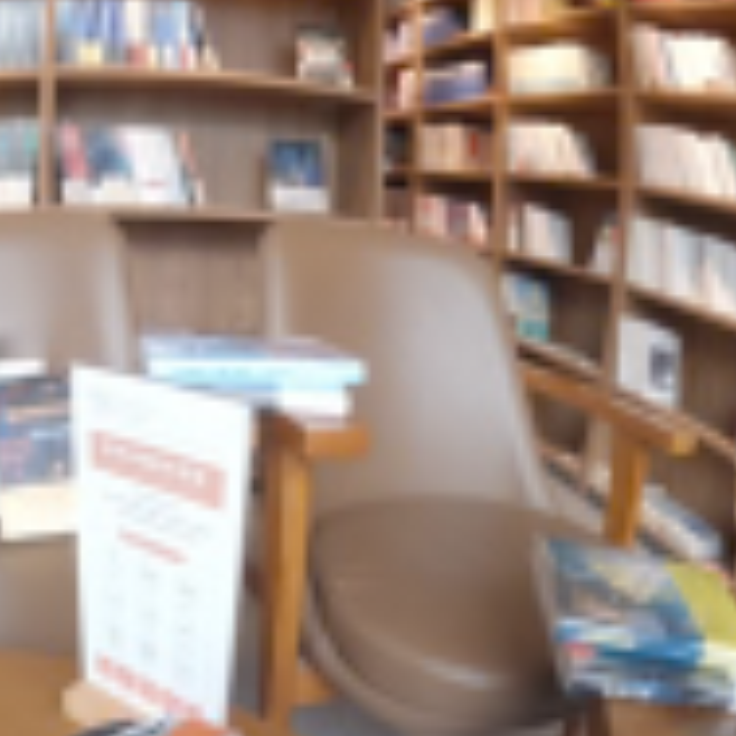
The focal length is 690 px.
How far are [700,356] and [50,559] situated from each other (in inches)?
84.81

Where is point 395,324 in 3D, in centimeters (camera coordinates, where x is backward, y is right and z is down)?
(-107.4, 4.5, -6.9)

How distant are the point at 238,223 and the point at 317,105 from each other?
45.3 centimetres

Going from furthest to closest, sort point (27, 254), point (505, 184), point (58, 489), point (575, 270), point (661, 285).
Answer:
1. point (505, 184)
2. point (575, 270)
3. point (661, 285)
4. point (27, 254)
5. point (58, 489)

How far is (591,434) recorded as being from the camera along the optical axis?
243.0cm

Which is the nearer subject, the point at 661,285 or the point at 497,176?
the point at 661,285

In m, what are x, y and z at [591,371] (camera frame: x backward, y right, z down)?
(-2.531, 0.855, -0.033)

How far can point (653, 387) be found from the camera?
224.0 cm

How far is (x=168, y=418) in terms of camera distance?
0.292m

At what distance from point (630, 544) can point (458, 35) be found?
9.402 feet

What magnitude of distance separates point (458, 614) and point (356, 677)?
0.134 m

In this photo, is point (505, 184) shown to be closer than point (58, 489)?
No

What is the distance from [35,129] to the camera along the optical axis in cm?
151.4

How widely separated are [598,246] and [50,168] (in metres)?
1.835

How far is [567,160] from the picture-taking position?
2520 millimetres

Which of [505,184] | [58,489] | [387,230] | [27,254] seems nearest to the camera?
[58,489]

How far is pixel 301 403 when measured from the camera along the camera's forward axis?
2.191 ft

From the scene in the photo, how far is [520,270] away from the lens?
3095mm

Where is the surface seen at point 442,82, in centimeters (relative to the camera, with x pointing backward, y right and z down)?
(-322.7, 45.8, -145.8)

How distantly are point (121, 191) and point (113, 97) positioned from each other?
0.346 metres

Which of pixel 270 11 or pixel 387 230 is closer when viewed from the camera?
pixel 387 230

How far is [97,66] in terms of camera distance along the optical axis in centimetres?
150.2

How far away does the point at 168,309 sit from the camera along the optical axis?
1.932 m
